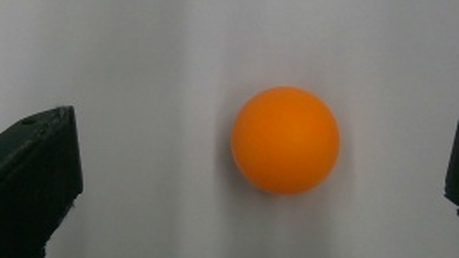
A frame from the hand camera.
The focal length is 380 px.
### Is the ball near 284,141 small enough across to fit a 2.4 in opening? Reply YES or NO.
YES

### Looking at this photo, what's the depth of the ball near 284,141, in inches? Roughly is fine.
5

